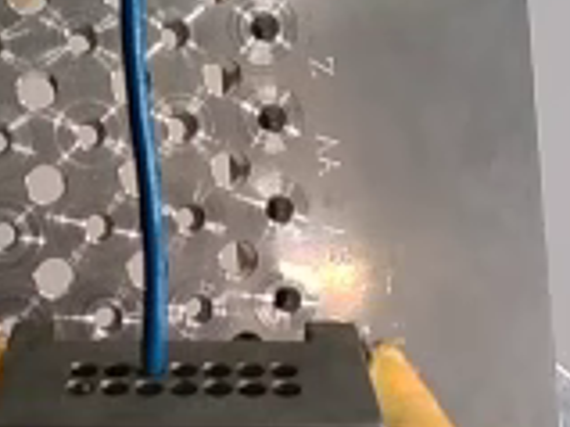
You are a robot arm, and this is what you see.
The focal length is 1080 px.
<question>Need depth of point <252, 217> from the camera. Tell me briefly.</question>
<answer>The camera is 236 mm from point <252, 217>.</answer>
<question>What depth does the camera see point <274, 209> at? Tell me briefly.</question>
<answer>The camera is 239 mm from point <274, 209>.</answer>
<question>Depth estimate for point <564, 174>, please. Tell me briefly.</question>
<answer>It's roughly 275 mm from the lens.</answer>
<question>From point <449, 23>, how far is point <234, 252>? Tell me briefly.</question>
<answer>Best guess: 71 mm.</answer>
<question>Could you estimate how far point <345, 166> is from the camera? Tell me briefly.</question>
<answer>It's roughly 242 mm from the lens.</answer>
